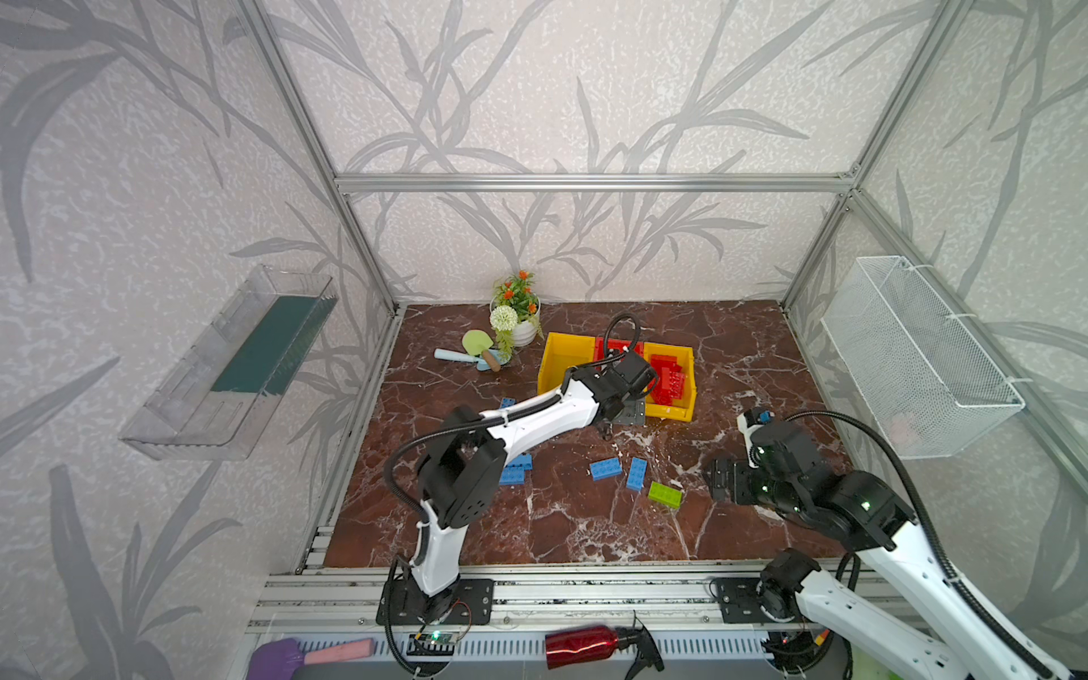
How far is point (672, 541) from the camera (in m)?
0.82
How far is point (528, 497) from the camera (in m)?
0.87
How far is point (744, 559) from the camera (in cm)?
80.3
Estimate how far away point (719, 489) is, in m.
0.65
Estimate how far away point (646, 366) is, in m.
0.71
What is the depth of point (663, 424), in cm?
98.6
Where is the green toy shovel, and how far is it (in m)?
(475, 343), 1.136 m
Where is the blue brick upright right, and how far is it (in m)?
(634, 481), 0.881 m
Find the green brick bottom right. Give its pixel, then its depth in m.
(660, 492), 0.866 m
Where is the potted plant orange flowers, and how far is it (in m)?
(515, 313), 1.011 m
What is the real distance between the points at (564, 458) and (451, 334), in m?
0.48
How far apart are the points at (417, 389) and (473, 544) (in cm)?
41.5
